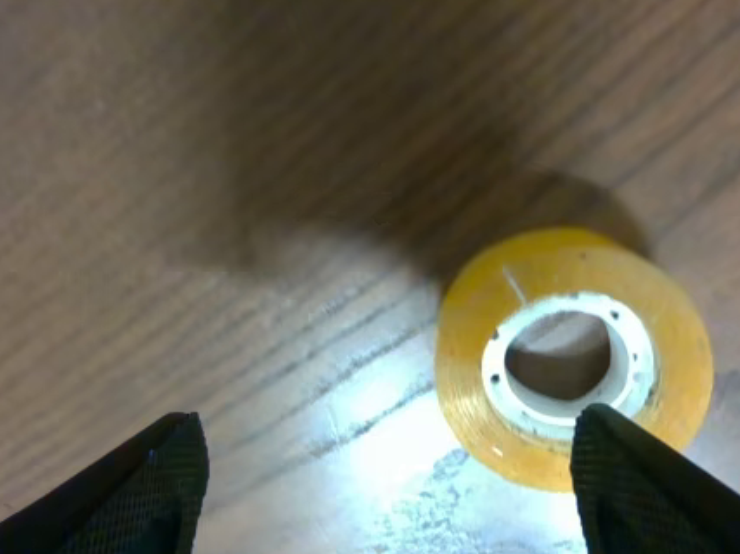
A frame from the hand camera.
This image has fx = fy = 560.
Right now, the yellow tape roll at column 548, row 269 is 49 mm from the gripper tips.
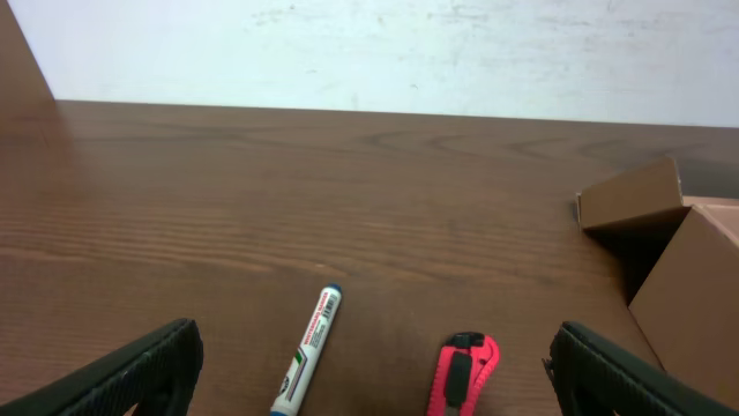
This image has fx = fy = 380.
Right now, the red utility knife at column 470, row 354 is 175 mm from the gripper tips.
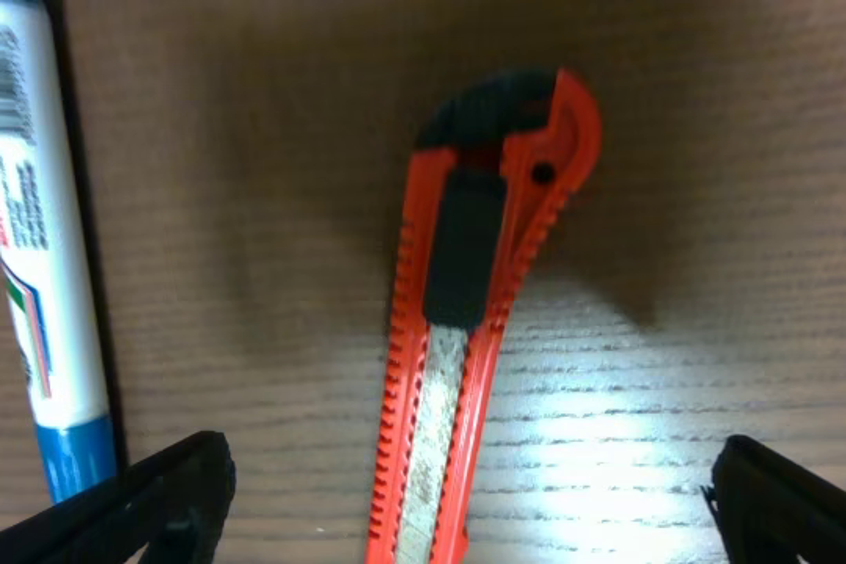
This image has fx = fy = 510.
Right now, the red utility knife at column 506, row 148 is 61 mm from the gripper tips.
